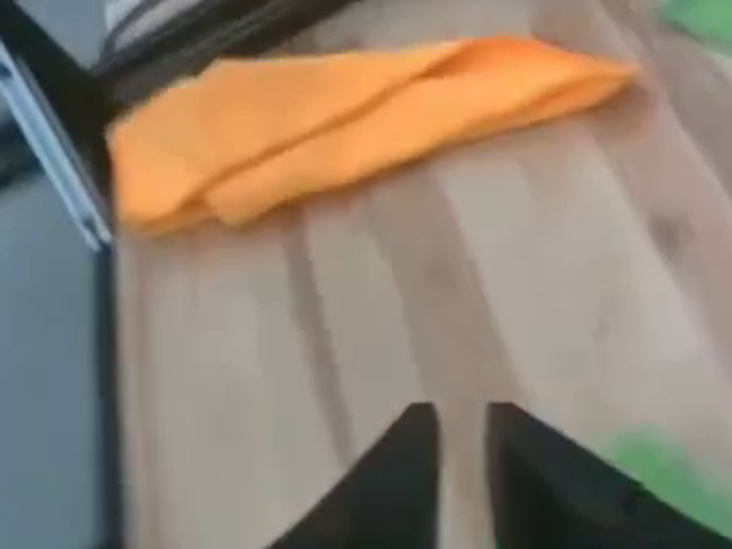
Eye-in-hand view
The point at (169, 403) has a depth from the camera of 0.424 meters.
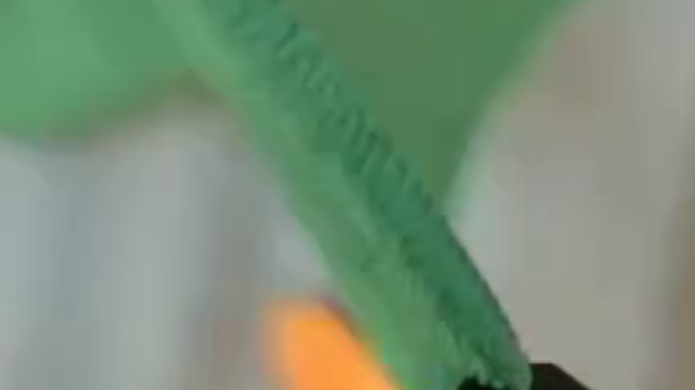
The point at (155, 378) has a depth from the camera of 0.305 meters.
